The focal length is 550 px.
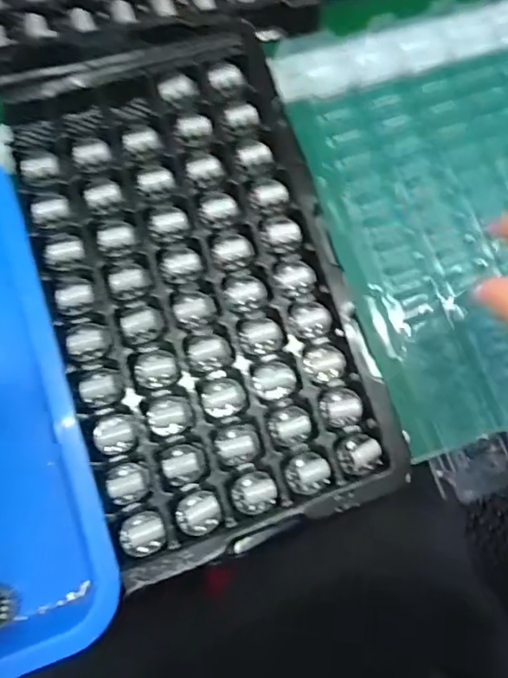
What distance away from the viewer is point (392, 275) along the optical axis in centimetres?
40.5

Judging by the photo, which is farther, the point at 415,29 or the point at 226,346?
the point at 415,29

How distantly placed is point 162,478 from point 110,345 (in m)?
0.095

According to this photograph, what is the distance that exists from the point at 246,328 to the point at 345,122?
0.187 m

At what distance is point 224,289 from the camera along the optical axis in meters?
0.387

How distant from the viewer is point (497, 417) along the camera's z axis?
0.390 m

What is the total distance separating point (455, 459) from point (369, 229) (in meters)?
0.180

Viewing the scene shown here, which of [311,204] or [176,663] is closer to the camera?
[311,204]

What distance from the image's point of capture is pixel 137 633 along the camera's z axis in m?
0.497

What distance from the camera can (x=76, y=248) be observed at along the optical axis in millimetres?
393

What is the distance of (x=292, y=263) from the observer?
39.5 centimetres

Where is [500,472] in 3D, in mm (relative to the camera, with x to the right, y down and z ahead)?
(174, 91, 375)

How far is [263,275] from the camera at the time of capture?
38.6 centimetres

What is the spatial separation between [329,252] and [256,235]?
2.17 inches

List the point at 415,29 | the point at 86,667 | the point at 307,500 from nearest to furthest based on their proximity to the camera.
the point at 307,500 < the point at 415,29 < the point at 86,667

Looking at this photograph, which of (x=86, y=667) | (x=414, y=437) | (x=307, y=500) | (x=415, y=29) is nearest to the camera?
(x=307, y=500)

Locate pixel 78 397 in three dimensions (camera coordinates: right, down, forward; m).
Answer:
(-0.112, 0.036, 0.371)

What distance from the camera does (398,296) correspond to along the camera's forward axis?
1.317ft

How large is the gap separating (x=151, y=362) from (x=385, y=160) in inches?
9.29

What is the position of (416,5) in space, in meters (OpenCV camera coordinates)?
(0.137, -0.279, 0.435)

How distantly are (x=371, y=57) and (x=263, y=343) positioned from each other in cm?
25.2

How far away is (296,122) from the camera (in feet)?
1.384

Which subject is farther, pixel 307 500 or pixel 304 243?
pixel 304 243
